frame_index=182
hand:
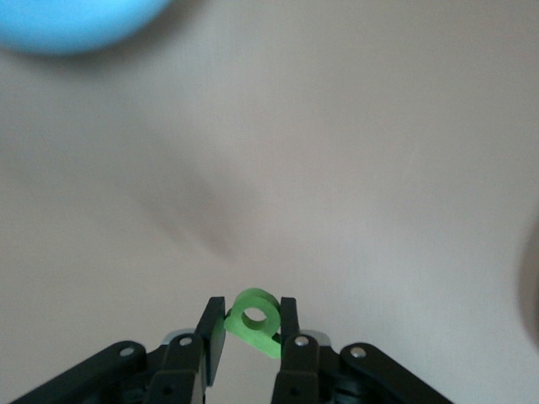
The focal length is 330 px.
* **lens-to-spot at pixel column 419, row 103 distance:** 231 mm.
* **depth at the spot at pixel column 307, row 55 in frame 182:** 222 mm.
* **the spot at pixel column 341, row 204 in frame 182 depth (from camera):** 237 mm.
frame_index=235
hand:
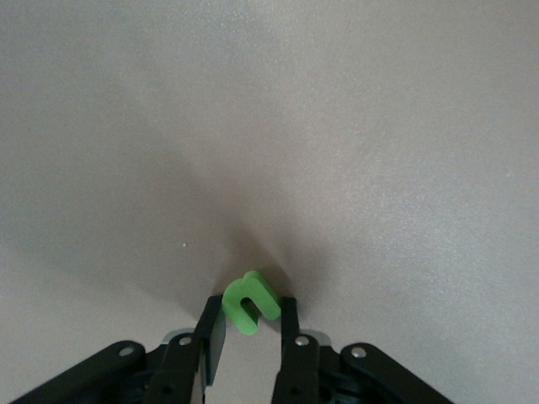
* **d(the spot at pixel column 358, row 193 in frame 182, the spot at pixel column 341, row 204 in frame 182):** 15 mm.
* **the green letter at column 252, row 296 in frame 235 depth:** 143 mm.
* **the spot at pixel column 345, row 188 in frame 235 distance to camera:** 141 mm.
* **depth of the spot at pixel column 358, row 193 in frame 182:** 237 mm.
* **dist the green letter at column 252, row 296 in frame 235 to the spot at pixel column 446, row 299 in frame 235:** 91 mm.
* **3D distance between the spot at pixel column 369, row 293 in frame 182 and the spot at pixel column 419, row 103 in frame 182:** 144 mm.
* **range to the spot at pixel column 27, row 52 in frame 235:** 133 mm.
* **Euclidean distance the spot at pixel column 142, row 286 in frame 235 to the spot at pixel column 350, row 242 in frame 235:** 99 mm.
